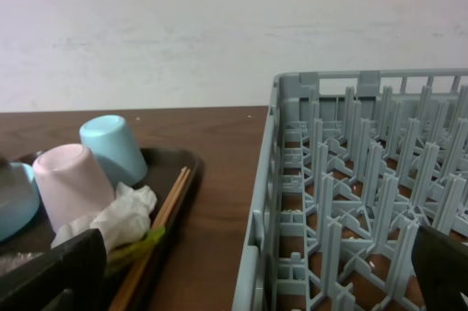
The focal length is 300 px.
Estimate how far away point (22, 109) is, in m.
0.663
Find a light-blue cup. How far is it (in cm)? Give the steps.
Position in the image: (107, 136)
Endpoints: (95, 118), (133, 184)
Apparent size = sqrt((133 - 95)^2 + (184 - 118)^2) = 76 px
Real size: about 10.0 cm
Depth = focal length * real size / apparent size = 300 * 10.0 / 76 = 39.5 cm
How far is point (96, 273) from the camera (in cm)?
7.9
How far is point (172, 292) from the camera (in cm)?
26.6
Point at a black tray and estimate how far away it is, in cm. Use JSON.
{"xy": [166, 160], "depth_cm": 45.2}
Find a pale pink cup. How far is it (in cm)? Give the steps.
Position in the image: (76, 190)
Endpoints: (55, 148), (85, 213)
Apparent size = sqrt((85 - 55)^2 + (213 - 148)^2) = 72 px
Real size: about 7.9 cm
Depth = focal length * real size / apparent size = 300 * 7.9 / 72 = 32.9 cm
